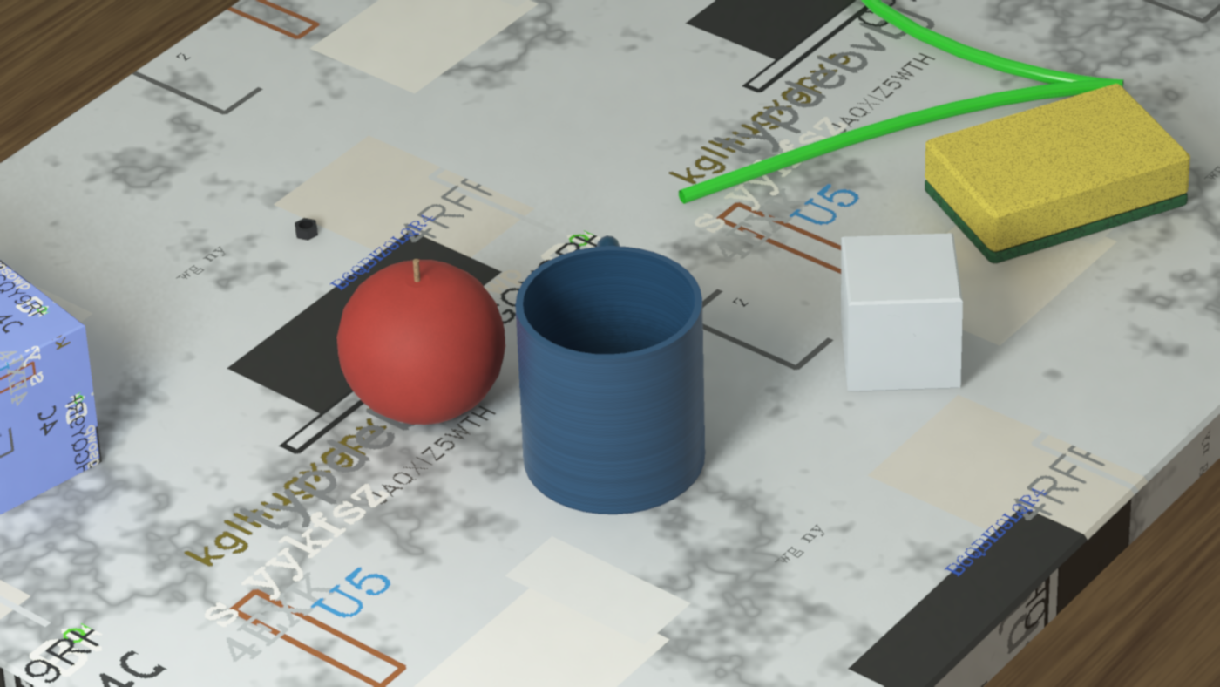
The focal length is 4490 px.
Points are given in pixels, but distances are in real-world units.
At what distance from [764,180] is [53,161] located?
0.327 metres

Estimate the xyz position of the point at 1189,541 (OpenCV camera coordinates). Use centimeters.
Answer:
(40.9, 14.0, 317.1)

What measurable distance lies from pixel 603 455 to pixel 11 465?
245 millimetres

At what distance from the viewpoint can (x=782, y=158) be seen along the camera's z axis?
2.038 m

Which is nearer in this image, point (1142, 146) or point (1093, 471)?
point (1093, 471)

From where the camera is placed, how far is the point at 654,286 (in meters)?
1.864

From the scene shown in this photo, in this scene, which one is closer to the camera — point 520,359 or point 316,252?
point 520,359

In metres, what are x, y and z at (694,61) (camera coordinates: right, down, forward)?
(0.040, -0.133, 2.112)

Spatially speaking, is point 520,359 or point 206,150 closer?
point 520,359

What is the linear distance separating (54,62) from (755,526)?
194.0 centimetres

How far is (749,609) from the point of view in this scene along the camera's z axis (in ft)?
5.914

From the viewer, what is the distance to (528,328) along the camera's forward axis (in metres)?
1.819

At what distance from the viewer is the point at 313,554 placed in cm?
183.7

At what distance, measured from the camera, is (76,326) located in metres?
1.841

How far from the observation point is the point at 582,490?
184.6 centimetres

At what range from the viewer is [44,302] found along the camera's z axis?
1.855 metres

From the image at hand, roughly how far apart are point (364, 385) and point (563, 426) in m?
0.096
